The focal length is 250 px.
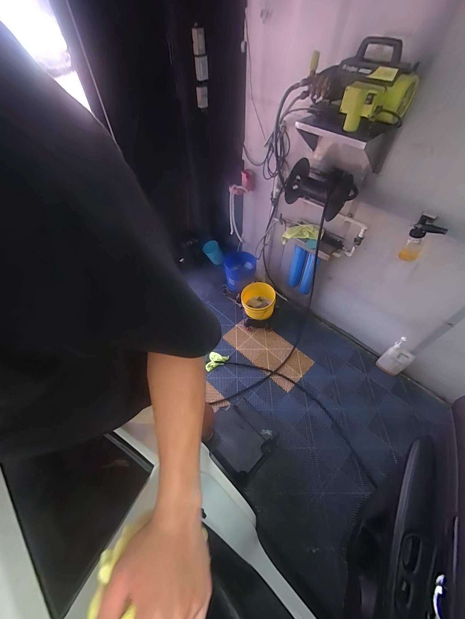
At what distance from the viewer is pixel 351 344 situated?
2.28m

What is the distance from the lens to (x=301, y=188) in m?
1.67

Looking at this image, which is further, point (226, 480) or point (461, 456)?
point (226, 480)

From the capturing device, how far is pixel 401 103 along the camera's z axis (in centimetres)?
115.4

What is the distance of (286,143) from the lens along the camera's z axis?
173.1 cm

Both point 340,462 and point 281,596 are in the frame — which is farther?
point 340,462

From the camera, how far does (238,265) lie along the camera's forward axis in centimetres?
250.7

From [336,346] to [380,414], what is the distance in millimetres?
660

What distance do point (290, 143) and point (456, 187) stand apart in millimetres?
972

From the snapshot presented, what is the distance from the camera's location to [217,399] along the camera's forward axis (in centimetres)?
197.0

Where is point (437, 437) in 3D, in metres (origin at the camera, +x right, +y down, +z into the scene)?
(0.784, 0.501, 0.901)

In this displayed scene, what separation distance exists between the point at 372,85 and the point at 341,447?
2.06 meters

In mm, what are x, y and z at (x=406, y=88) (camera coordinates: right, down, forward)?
(725, -904, 1107)

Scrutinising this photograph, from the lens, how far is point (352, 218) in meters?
1.71

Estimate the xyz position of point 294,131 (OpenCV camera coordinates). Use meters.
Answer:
(0.383, -1.074, 1.615)

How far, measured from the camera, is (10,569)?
1.041ft

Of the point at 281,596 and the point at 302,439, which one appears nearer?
the point at 281,596

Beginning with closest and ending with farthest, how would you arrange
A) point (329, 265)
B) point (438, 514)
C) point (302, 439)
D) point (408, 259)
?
1. point (438, 514)
2. point (408, 259)
3. point (302, 439)
4. point (329, 265)

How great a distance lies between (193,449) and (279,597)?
4.393 feet

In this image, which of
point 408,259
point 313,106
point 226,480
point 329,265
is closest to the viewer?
point 226,480

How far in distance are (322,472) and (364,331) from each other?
117.4cm

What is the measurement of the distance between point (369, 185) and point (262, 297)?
1167 millimetres

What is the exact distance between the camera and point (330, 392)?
199.3 centimetres
